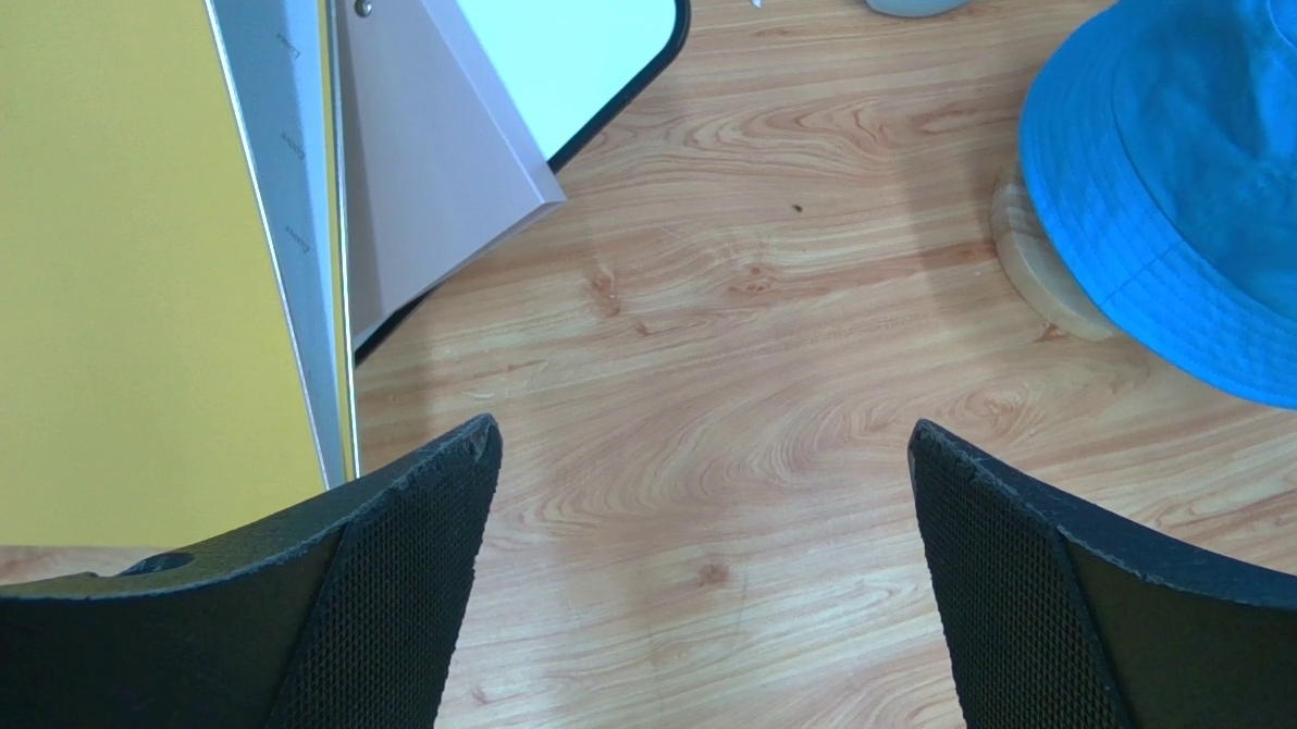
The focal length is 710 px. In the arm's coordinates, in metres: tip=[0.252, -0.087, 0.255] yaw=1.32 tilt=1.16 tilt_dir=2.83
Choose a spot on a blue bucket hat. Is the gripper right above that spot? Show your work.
Blue bucket hat: at (1206, 121)
Going straight down, the gripper lands at: (642, 505)
Gap right in the picture ≈ 0.228 m
Gap up in the picture ≈ 0.153 m
Picture right, in the arm's axes = (cos(yaw), sin(yaw)) = (cos(1.32), sin(1.32)) = (0.248, 0.969)
Picture up, in the arm's axes = (-sin(yaw), cos(yaw)) = (-0.969, 0.248)
Move = gap right × picture right + gap up × picture up = 0.228 × (0.248, 0.969) + 0.153 × (-0.969, 0.248) = (-0.092, 0.259) m
Goal = tip + move = (0.252, -0.087) + (-0.092, 0.259) = (0.160, 0.172) m
Length of the move = √((-0.092)² + 0.259²) = 0.275 m
Lined up (within 0.02 m)? 0.275 ≥ 0.02, so no
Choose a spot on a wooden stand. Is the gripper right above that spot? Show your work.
Wooden stand: at (1032, 264)
Going straight down, the gripper lands at: (642, 505)
Gap right in the picture ≈ 0.236 m
Gap up in the picture ≈ 0.148 m
Picture right, in the arm's axes = (cos(yaw), sin(yaw)) = (cos(1.32), sin(1.32)) = (0.248, 0.969)
Picture up, in the arm's axes = (-sin(yaw), cos(yaw)) = (-0.969, 0.248)
Move = gap right × picture right + gap up × picture up = 0.236 × (0.248, 0.969) + 0.148 × (-0.969, 0.248) = (-0.085, 0.265) m
Goal = tip + move = (0.252, -0.087) + (-0.085, 0.265) = (0.167, 0.178) m
Length of the move = √((-0.085)² + 0.265²) = 0.278 m
Lined up (within 0.02 m)? 0.278 ≥ 0.02, so no
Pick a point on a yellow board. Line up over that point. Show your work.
Yellow board: at (157, 439)
Going straight down, the gripper lands at: (642, 505)
Gap right in the picture ≈ -0.200 m
Gap up in the picture ≈ 0.017 m
Picture right, in the arm's axes = (cos(yaw), sin(yaw)) = (cos(1.32), sin(1.32)) = (0.248, 0.969)
Picture up, in the arm's axes = (-sin(yaw), cos(yaw)) = (-0.969, 0.248)
Move = gap right × picture right + gap up × picture up = -0.200 × (0.248, 0.969) + 0.017 × (-0.969, 0.248) = (-0.066, -0.190) m
Goal = tip + move = (0.252, -0.087) + (-0.066, -0.190) = (0.186, -0.277) m
Length of the move = √((-0.066)² + (-0.190)²) = 0.201 m
Lined up before moving (within 0.02 m)? 0.201 ≥ 0.02, so no
